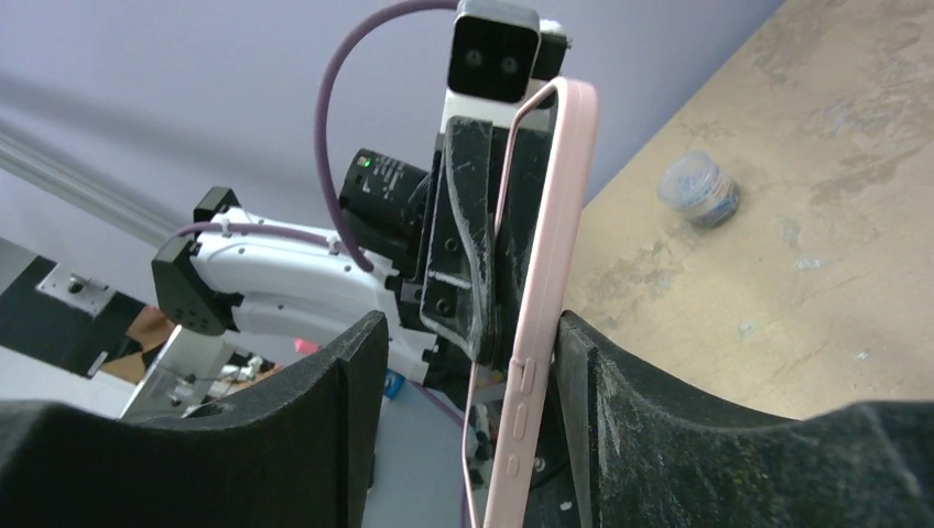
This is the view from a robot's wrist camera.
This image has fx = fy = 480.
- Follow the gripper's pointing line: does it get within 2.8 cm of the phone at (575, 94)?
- no
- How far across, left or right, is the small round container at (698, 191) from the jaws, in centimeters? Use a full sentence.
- The lateral shift required before the jaws line up with the small round container at (698, 191) is 20.8 cm right.
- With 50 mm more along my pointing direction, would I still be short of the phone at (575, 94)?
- no
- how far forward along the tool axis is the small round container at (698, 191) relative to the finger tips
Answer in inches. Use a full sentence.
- In the gripper's forward direction, the gap from the tips to the small round container at (698, 191) measures 9.9 in.
